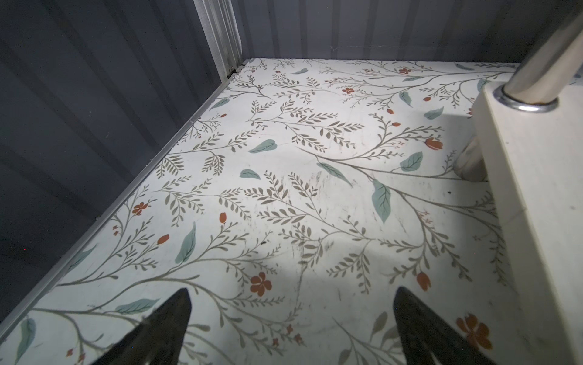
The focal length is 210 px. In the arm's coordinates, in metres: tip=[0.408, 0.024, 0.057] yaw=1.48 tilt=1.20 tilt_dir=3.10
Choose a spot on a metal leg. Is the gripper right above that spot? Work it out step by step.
Metal leg: pixel (468, 168)
Going straight down, the gripper lands at: (298, 321)
Gap right in the image: about 0.145 m
Gap up in the image: about 0.095 m
Image right, in the arm's axes = (cos(yaw), sin(yaw)) = (cos(1.48), sin(1.48)) = (0.091, 0.996)
Image up, in the arm's axes = (-sin(yaw), cos(yaw)) = (-0.996, 0.091)
Move = gap right * image right + gap up * image up = 0.145 * (0.091, 0.996) + 0.095 * (-0.996, 0.091) = (-0.081, 0.153) m
New position = tip + move = (0.408, 0.024) + (-0.081, 0.153) = (0.327, 0.177) m
Distance to move = sqrt((-0.081)^2 + 0.153^2) = 0.173 m
Lined up (within 0.02 m)? 0.173 >= 0.02, so no
